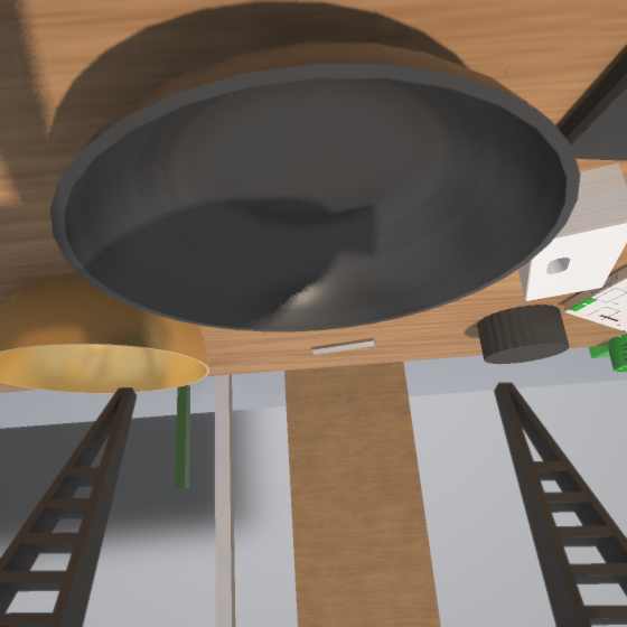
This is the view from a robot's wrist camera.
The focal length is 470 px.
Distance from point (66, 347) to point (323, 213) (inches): 8 inches
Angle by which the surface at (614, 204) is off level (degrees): 90 deg
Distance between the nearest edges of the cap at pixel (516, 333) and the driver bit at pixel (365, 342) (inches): 3 inches
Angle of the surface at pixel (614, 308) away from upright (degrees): 70 deg
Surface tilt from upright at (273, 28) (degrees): 90 deg
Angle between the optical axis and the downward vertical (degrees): 70 deg
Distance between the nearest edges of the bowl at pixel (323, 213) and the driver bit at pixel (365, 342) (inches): 6 inches
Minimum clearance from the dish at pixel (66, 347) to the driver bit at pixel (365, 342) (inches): 4 inches
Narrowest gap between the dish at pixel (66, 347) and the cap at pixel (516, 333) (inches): 8 inches
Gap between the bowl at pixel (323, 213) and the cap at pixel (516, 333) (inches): 6 inches
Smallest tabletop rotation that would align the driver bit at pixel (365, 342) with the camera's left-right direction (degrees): 17 deg
